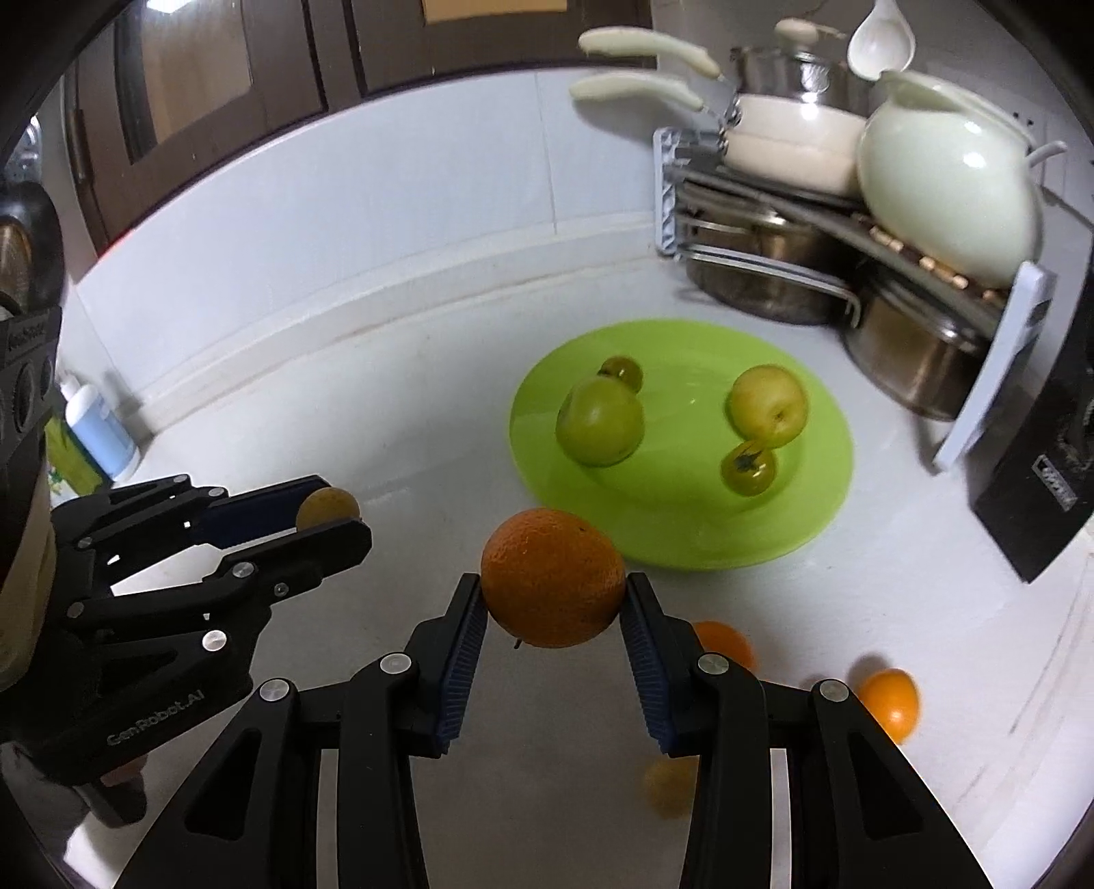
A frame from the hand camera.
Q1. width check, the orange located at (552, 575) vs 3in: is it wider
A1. no

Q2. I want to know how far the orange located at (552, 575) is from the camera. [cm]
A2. 9.7cm from the camera.

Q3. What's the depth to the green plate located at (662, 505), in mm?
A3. I'd say 220mm.

